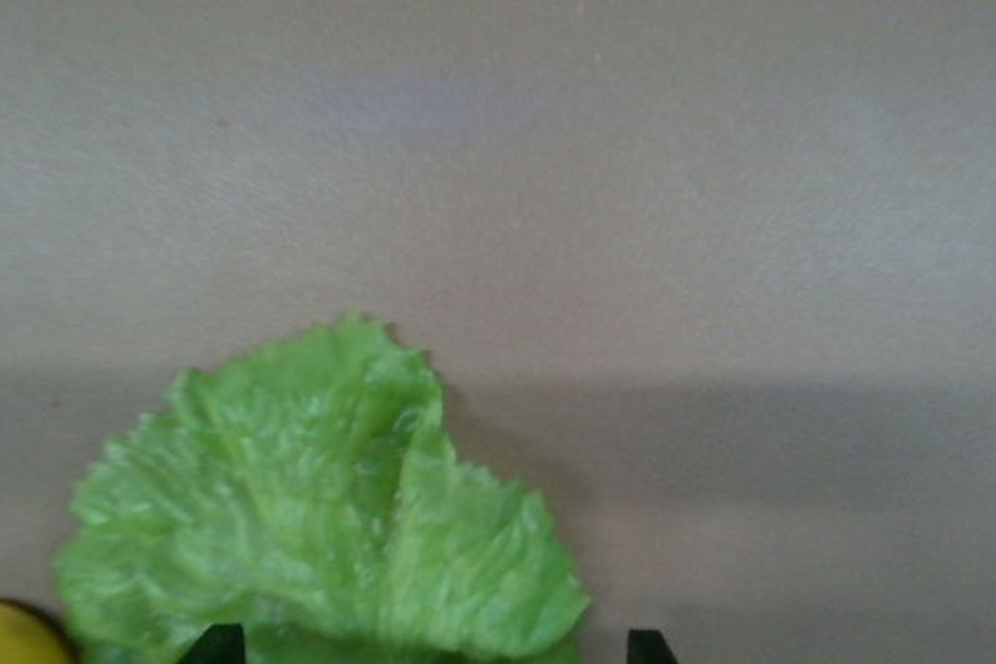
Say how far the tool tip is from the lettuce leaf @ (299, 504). 5.1 centimeters
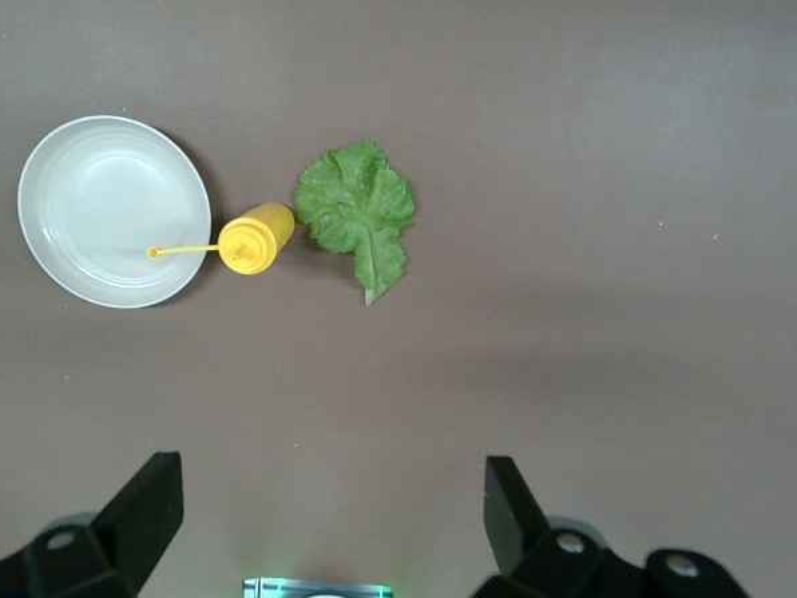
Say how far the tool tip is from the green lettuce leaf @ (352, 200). 40.6 centimeters
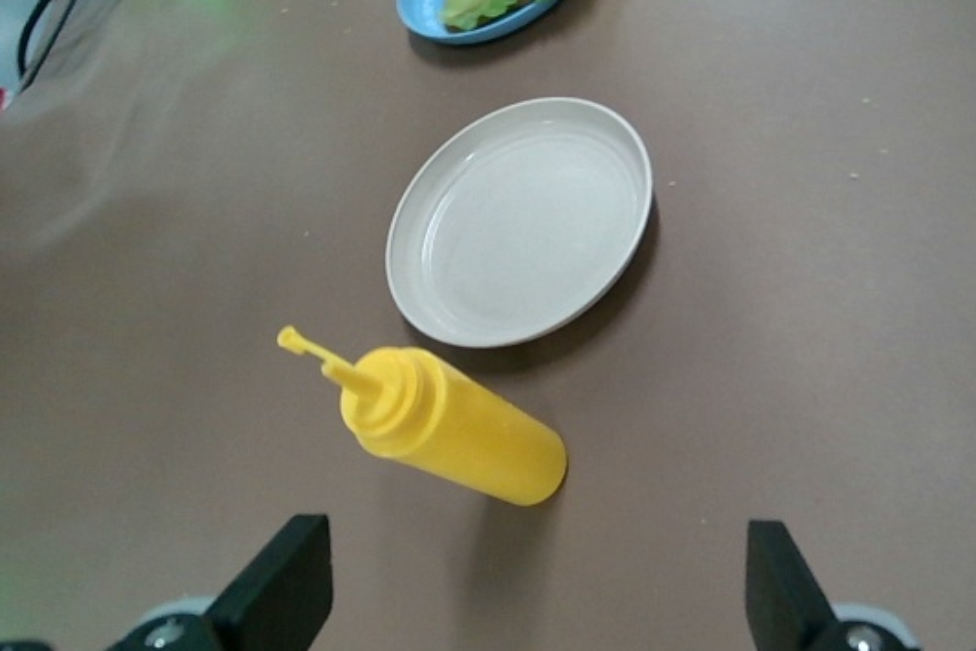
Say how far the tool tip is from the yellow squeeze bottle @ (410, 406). 13.6 centimeters
